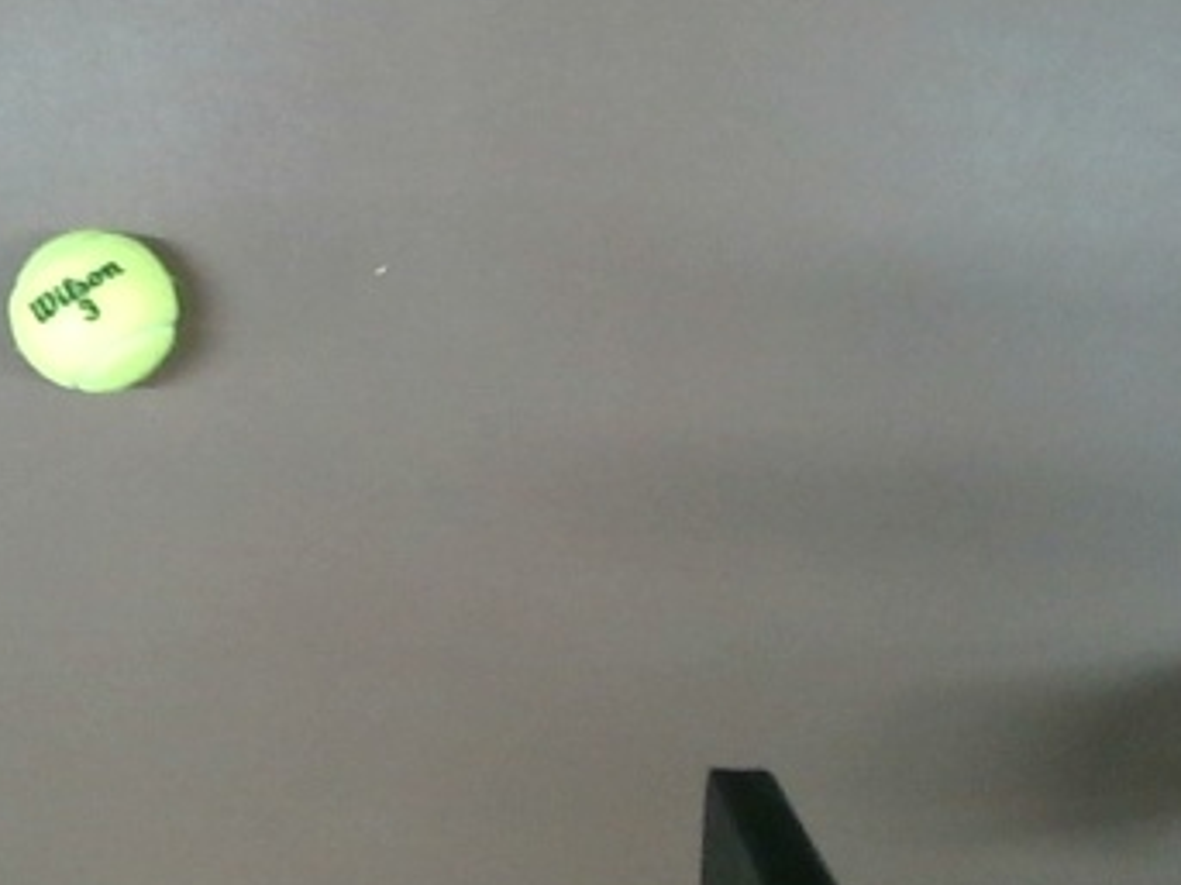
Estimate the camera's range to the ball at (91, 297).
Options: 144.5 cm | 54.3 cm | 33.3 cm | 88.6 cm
54.3 cm
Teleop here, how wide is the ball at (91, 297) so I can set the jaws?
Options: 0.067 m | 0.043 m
0.067 m
